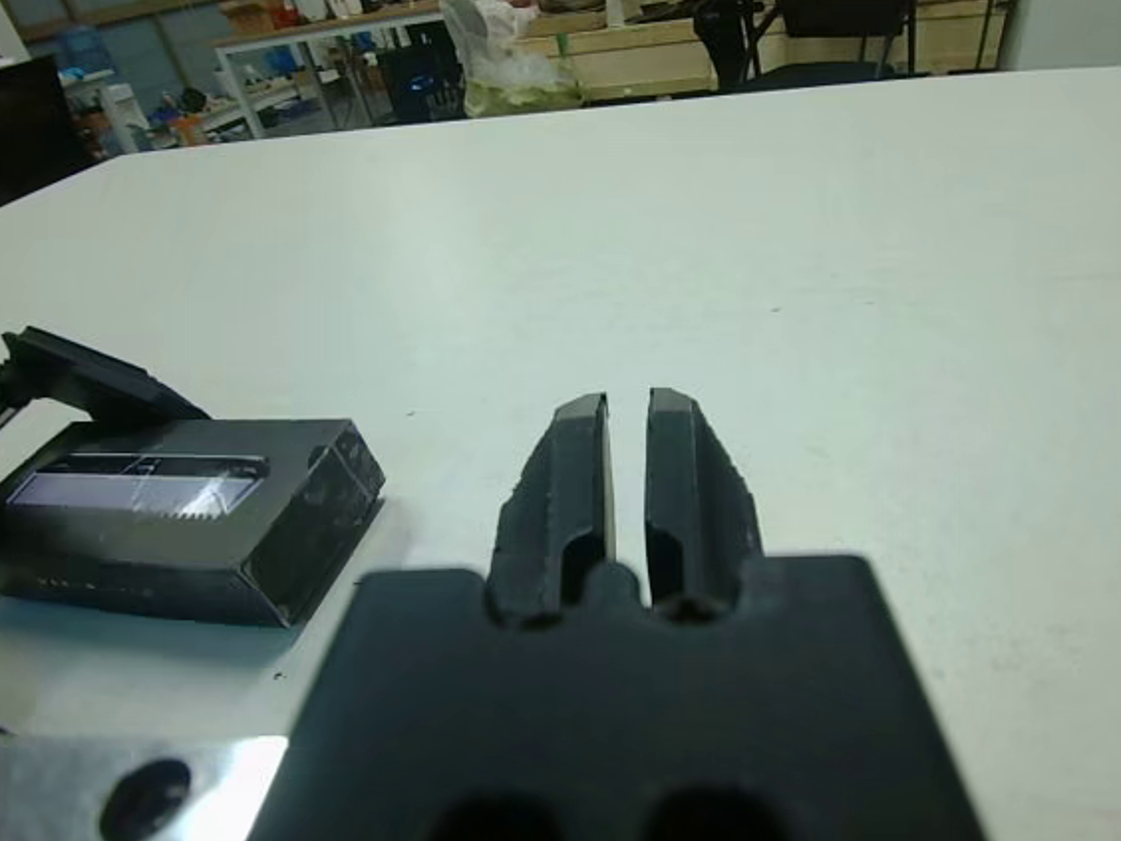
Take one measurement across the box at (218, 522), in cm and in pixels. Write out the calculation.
Real span ≈ 10.1 cm
Edges: (0, 522), (368, 522)
Span in pixels = 368 − 0 = 368 px
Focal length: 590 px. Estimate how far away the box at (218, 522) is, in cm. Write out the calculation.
Distance from the camera = focal length × real span ÷ span in pixels = 590 × 10.1 ÷ 368 = 16.2 cm
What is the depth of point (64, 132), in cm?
164.5
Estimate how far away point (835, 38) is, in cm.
209.1
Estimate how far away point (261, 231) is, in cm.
43.3
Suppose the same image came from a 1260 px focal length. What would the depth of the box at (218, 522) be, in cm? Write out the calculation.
Distance from the camera = focal length × real span ÷ span in pixels = 1260 × 10.1 ÷ 368 = 34.6 cm
